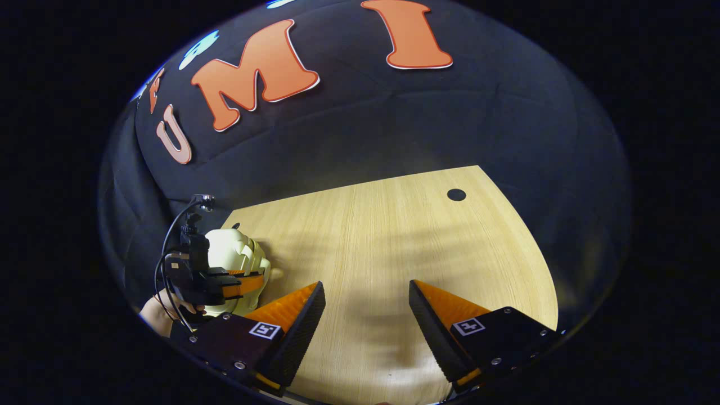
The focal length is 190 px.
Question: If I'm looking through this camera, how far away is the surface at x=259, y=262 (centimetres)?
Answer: 41.6 centimetres

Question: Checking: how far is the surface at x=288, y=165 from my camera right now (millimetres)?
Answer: 533 millimetres

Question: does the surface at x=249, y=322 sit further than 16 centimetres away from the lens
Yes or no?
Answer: No

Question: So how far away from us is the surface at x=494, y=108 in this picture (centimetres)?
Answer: 33.4 centimetres

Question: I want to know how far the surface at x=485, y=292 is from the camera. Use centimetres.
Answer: 26.3 centimetres

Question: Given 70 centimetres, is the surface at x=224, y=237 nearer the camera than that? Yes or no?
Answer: Yes

